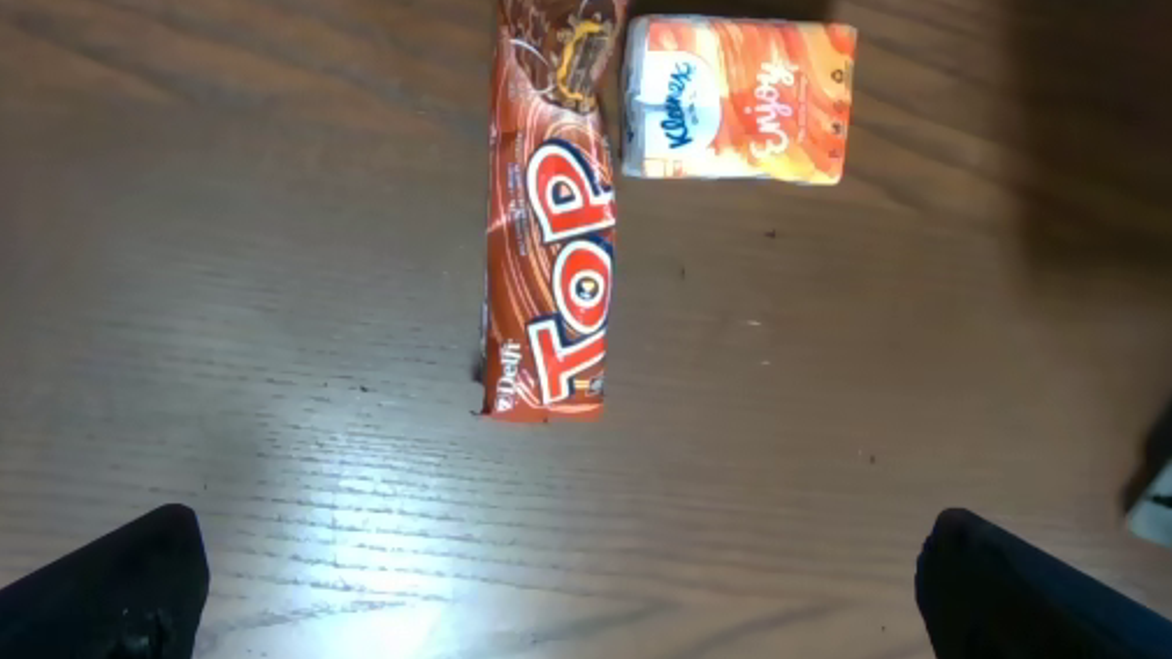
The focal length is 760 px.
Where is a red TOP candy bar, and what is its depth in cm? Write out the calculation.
Location: (553, 216)
Edges: (490, 152), (609, 155)
Apparent size = √((609 - 490)² + (155 - 152)²) = 119 px
True size ≈ 3.9 cm
Distance = focal length × true size / apparent size = 760 × 3.9 / 119 = 24.9 cm
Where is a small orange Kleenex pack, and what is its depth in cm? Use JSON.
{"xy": [739, 100], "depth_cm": 24.4}
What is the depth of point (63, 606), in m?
0.07
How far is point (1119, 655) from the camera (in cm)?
6.3
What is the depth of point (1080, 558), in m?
0.36
